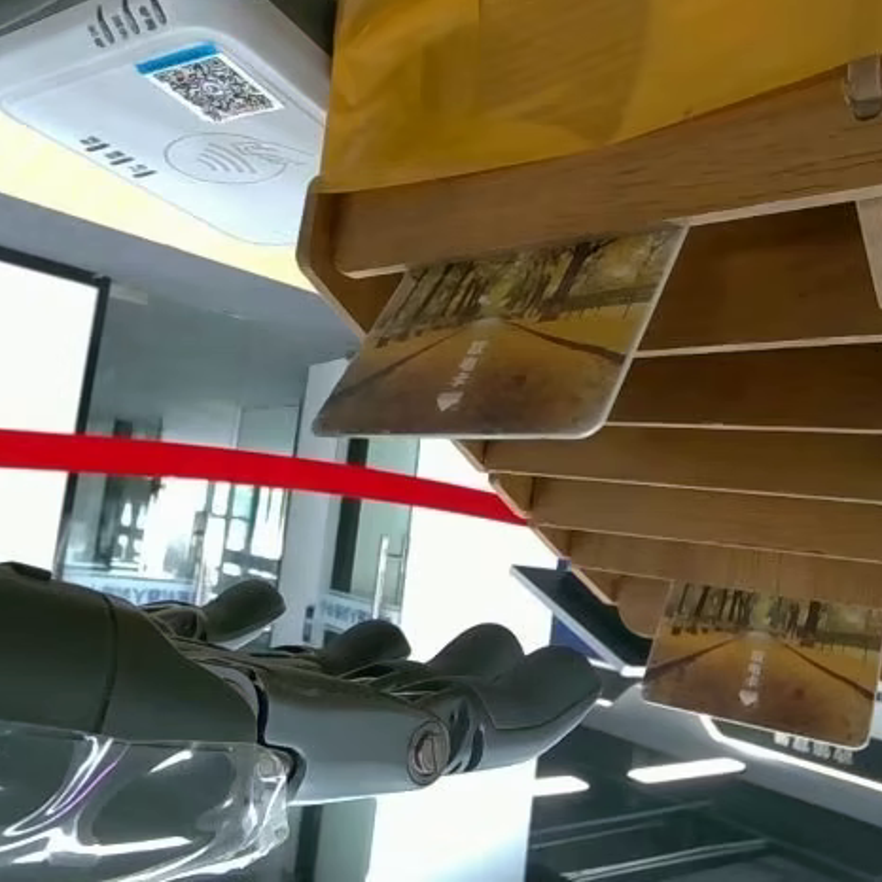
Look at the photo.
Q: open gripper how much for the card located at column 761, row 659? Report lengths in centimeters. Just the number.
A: 3.2
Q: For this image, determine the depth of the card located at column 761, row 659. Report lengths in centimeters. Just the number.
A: 20.0
